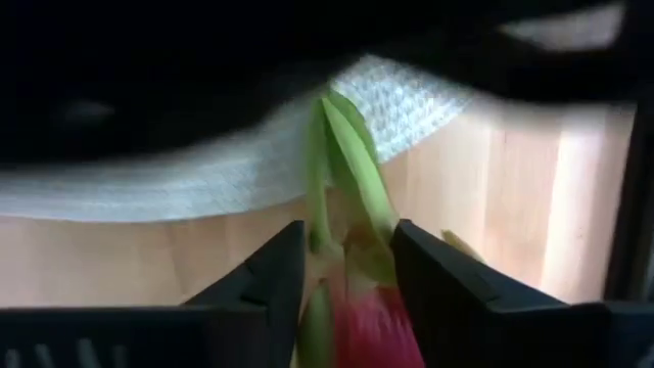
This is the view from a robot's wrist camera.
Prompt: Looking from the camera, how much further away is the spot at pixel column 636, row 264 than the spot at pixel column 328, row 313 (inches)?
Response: The spot at pixel column 636, row 264 is farther from the camera than the spot at pixel column 328, row 313 by 2.8 inches.

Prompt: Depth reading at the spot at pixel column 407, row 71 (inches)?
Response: The distance from the camera to the spot at pixel column 407, row 71 is 4.8 inches.

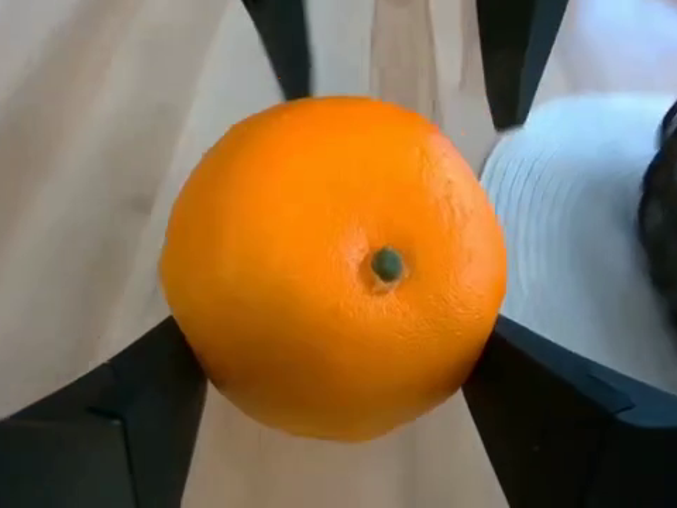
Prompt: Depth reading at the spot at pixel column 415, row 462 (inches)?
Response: The distance from the camera to the spot at pixel column 415, row 462 is 6.0 inches.

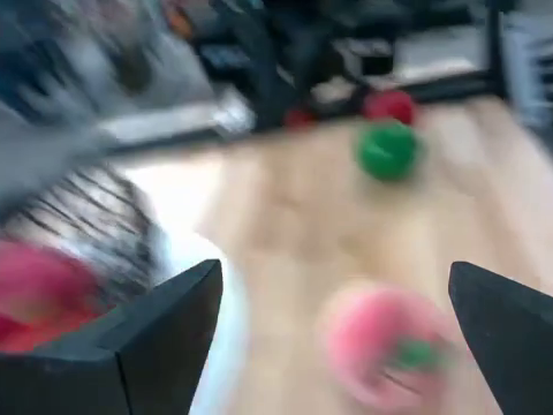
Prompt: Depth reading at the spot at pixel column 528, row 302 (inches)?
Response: The distance from the camera to the spot at pixel column 528, row 302 is 2.9 inches.

